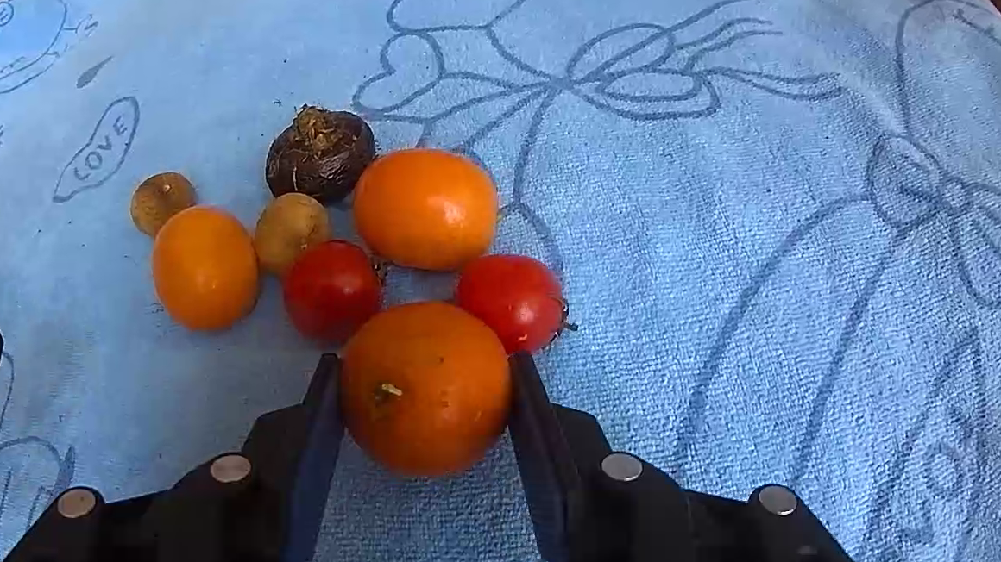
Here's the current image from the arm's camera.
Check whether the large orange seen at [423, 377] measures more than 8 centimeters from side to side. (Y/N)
N.
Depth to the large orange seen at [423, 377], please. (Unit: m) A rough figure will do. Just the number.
0.10
